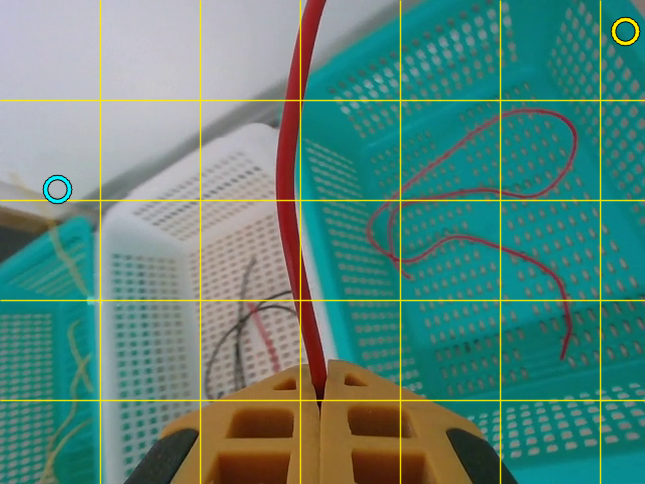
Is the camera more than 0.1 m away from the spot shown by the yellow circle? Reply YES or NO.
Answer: YES
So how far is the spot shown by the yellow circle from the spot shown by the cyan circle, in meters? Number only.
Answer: 0.726
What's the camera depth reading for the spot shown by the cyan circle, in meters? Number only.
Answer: 0.632
